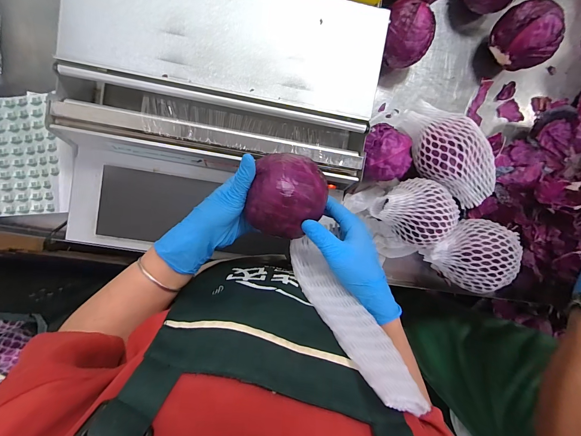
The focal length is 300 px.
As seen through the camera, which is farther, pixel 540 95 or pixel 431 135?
pixel 540 95

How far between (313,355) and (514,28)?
663 mm

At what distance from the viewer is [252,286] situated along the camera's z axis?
0.35 m

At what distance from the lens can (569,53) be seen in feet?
2.11

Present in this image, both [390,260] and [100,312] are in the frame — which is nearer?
[100,312]

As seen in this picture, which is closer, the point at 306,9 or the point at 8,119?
the point at 306,9

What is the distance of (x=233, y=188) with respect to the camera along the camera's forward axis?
0.35m

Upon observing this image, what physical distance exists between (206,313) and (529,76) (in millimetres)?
798

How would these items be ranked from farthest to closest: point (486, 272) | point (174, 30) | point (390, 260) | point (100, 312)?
point (390, 260) → point (486, 272) → point (174, 30) → point (100, 312)

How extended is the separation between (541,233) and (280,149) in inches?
23.72

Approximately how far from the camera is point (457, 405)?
617 millimetres

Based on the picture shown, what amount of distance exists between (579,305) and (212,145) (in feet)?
1.97

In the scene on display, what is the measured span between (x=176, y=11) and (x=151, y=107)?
14.6cm

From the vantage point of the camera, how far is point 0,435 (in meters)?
0.18

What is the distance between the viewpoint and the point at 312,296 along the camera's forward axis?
35.6cm

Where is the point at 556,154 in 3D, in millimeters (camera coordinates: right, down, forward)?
(570, -135, 634)

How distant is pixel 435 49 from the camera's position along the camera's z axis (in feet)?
2.01

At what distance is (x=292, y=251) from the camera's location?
1.327 ft

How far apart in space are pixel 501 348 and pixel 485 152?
0.42 m

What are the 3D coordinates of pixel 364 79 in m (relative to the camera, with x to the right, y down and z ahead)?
(0.120, -0.225, 0.480)

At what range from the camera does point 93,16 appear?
0.43m

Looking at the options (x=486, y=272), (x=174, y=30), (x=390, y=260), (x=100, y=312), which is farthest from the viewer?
(x=390, y=260)

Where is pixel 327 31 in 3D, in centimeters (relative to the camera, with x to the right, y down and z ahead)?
(5.8, -29.2, 46.3)
